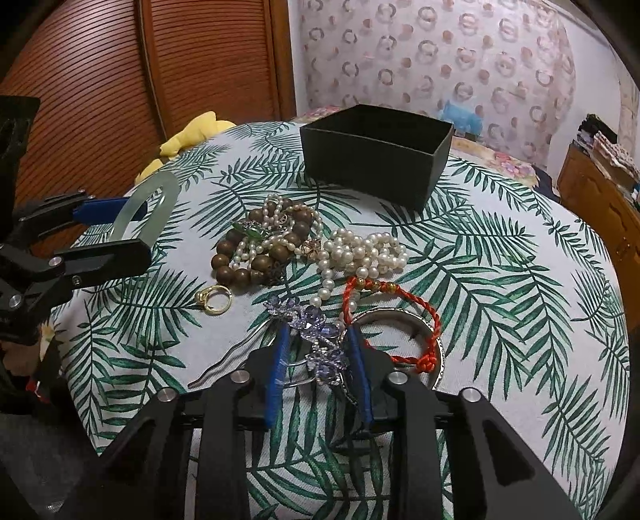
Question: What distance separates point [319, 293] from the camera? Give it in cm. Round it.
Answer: 15 cm

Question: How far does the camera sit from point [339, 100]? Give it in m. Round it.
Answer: 1.86 m

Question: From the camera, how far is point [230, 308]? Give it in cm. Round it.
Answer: 15 cm

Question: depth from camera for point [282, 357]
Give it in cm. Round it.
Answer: 9 cm

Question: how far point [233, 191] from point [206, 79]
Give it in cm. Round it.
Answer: 97 cm

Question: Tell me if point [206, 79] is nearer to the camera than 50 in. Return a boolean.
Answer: true

